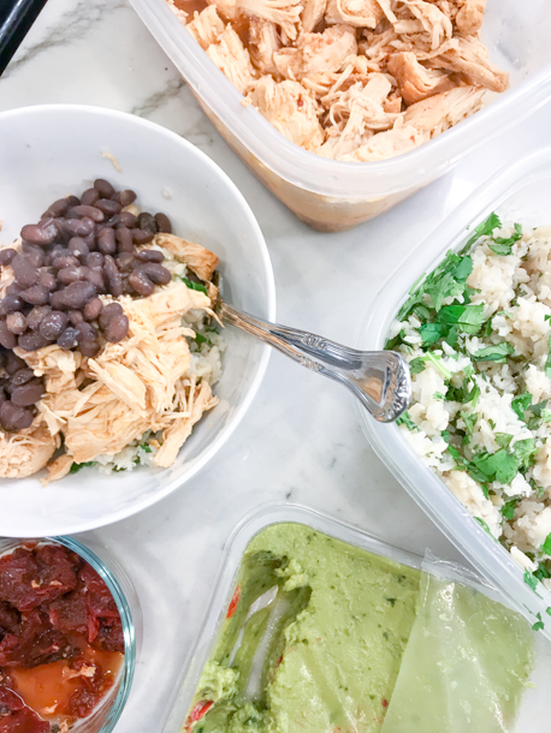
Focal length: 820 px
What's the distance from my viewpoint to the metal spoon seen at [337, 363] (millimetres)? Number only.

352

